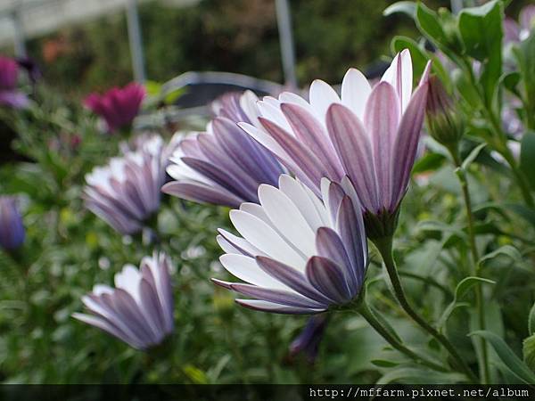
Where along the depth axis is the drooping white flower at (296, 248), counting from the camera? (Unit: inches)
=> 10.4 in
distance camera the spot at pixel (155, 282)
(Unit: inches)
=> 16.0 in
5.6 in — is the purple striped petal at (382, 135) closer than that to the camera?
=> no
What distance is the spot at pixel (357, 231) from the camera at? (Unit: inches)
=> 10.1 in
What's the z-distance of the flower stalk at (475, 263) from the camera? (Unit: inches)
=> 12.7 in
